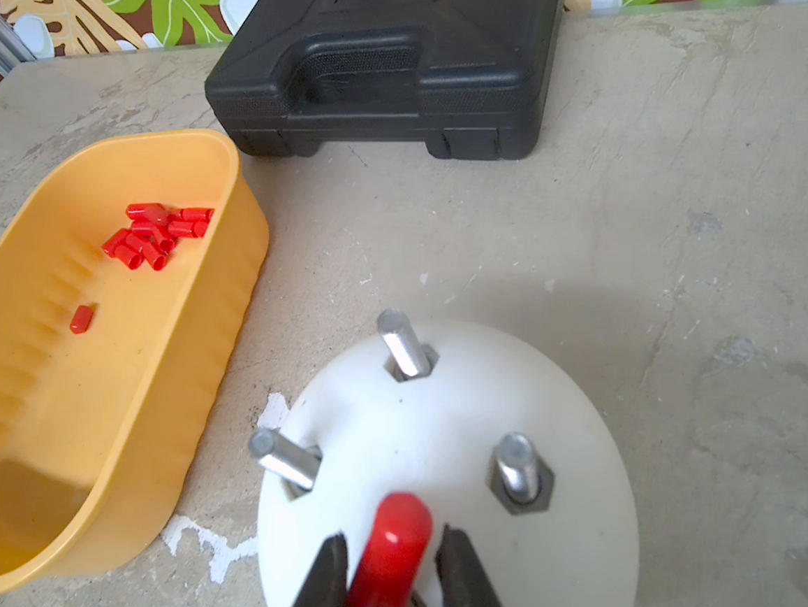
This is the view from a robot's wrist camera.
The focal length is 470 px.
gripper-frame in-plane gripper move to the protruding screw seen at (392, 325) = Left by 0.1 centimeters; up by 3.0 centimeters.
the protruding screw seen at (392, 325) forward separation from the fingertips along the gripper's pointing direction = 3.7 centimeters.
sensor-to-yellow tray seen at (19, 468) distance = 28.6 centimeters.
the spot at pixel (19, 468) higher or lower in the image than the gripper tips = Higher.
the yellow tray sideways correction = Left by 22.8 centimeters.
